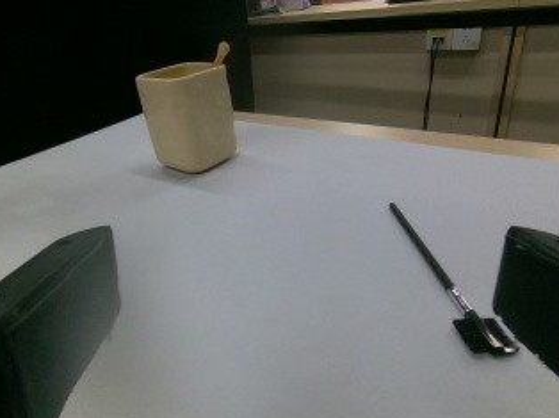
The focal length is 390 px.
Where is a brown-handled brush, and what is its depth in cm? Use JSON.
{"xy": [221, 52], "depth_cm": 42.6}
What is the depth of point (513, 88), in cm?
127.6
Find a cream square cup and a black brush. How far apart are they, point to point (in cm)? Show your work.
Cream square cup: at (187, 116), depth ≈ 41.2 cm
Black brush: at (444, 274), depth ≈ 25.1 cm
Gap in the image plane ≈ 24.7 cm
Depth gap = 41.2 - 25.1 = 16.1 cm
Total distance = √(gap in the image plane² + depth gap²) = √(24.7² + 16.1²) = 29.5 cm
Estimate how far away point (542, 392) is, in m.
0.180
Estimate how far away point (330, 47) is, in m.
1.533
